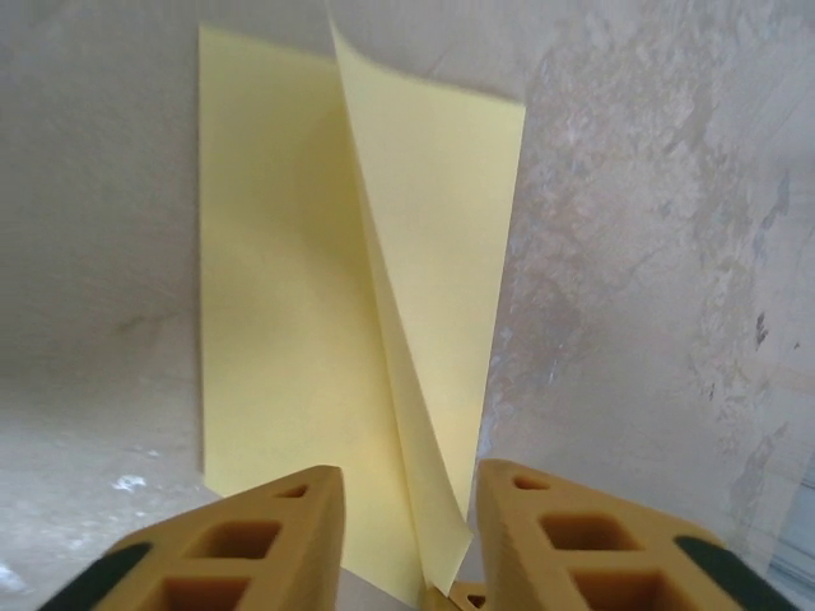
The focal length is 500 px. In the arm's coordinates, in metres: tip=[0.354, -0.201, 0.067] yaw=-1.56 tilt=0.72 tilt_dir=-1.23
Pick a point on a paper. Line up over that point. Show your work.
Paper: pixel (352, 266)
Going straight down, the gripper lands at: (289, 398)
Error right in the picture ≈ 0.019 m
Error up in the picture ≈ 0.034 m
Picture right, in the arm's axes = (cos(yaw), sin(yaw)) = (cos(-1.56), sin(-1.56)) = (0.011, -1.000)
Picture up, in the arm's axes = (-sin(yaw), cos(yaw)) = (1.000, 0.011)
Move = error right * picture right + error up * picture up = 0.019 * (0.011, -1.000) + 0.034 * (1.000, 0.011) = (0.034, -0.019) m
Target = tip + move = (0.354, -0.201) + (0.034, -0.019) = (0.388, -0.220) m
Distance to move = sqrt(0.034^2 + (-0.019)^2) = 0.039 m
Lined up to begin with (within 0.02 m)? 0.039 >= 0.02, so no
